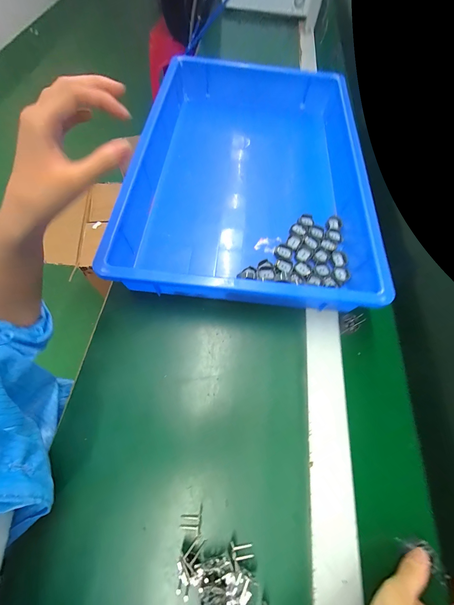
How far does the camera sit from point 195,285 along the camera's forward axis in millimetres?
292

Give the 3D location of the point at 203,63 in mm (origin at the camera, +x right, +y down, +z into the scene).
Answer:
(-52, -527, 531)

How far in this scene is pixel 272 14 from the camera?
30.48 inches

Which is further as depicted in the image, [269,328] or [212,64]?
[212,64]

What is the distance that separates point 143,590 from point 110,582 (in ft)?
0.11

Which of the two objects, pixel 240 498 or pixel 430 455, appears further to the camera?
pixel 430 455

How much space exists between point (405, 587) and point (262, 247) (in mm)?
401

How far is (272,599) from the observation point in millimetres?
234

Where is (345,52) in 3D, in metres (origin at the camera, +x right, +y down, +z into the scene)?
(0.367, -0.773, 0.744)

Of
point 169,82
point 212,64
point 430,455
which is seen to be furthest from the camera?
point 430,455

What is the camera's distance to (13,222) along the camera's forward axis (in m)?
0.21

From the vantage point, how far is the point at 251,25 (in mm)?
793

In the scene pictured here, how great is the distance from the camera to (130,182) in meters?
0.35

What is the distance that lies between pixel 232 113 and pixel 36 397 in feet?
2.19

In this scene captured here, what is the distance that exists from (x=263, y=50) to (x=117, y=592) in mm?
1421

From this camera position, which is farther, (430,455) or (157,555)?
(430,455)

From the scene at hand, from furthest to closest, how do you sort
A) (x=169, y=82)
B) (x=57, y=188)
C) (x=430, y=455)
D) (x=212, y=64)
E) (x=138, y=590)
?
(x=430, y=455)
(x=212, y=64)
(x=169, y=82)
(x=138, y=590)
(x=57, y=188)

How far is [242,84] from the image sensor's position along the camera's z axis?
552 mm

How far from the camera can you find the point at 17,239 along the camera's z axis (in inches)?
8.55

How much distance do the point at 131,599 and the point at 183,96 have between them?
810mm

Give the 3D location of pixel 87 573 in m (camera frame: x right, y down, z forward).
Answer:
(-0.141, 0.274, 0.243)

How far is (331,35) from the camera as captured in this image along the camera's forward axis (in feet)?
2.52

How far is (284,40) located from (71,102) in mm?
1121
